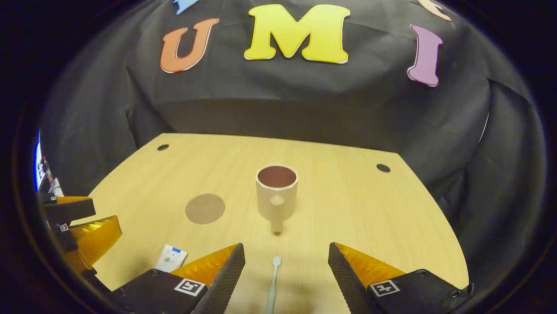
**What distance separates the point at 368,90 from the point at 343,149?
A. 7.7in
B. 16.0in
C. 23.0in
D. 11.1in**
D

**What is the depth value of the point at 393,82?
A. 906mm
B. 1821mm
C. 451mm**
C

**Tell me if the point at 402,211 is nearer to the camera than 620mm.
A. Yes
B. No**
A

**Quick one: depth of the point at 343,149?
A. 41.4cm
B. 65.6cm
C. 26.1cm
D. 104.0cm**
B

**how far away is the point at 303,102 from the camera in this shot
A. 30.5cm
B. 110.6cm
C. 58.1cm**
C

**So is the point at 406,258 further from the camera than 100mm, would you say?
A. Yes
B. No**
A

